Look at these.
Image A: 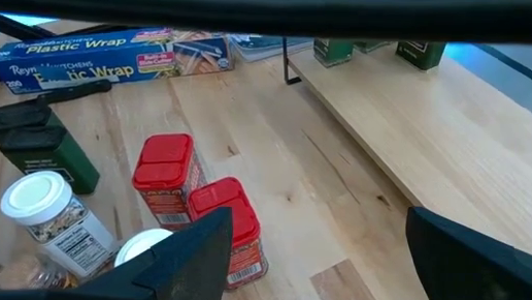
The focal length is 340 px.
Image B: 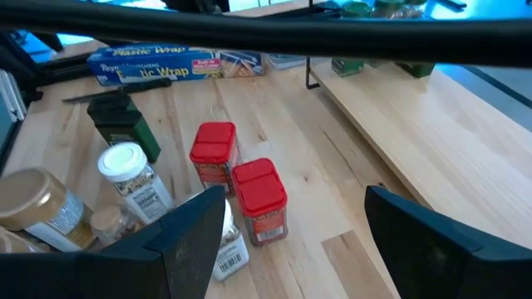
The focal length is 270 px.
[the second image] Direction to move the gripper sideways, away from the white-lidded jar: right.
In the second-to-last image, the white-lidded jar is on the left.
